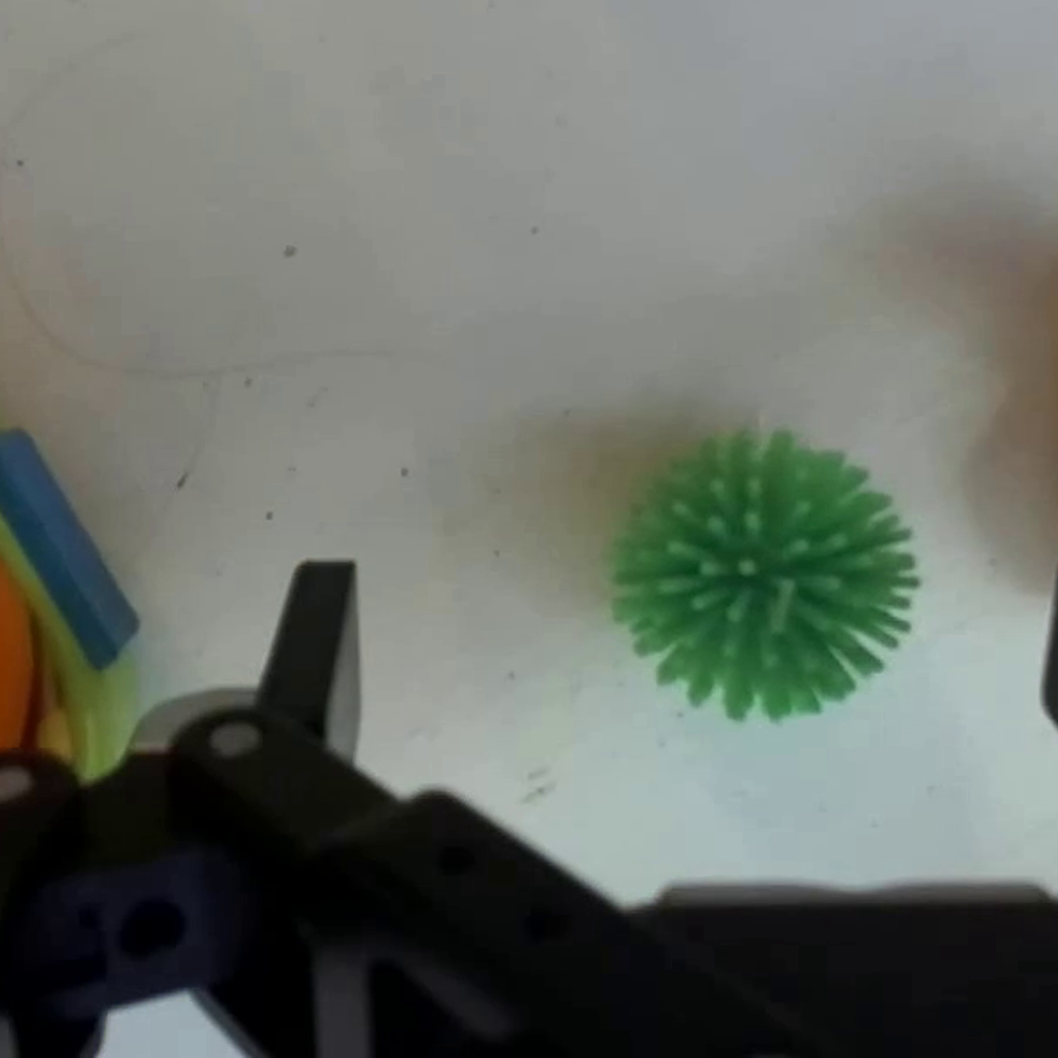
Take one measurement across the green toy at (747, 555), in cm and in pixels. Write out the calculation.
Actual size ~ 3.7 cm
Endpoints: (674, 462), (854, 690)
Apparent size = sqrt((854 - 674)**2 + (690 - 462)**2) = 290 px
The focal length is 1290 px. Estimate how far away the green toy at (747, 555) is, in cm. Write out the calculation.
Depth = focal length * actual size / apparent size = 1290 * 3.7 / 290 = 16.5 cm
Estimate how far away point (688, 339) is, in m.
0.187
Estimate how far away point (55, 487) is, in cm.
16.8
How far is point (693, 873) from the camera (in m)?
0.197
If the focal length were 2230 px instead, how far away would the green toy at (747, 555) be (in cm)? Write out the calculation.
Depth = focal length * actual size / apparent size = 2230 * 3.7 / 290 = 28.5 cm
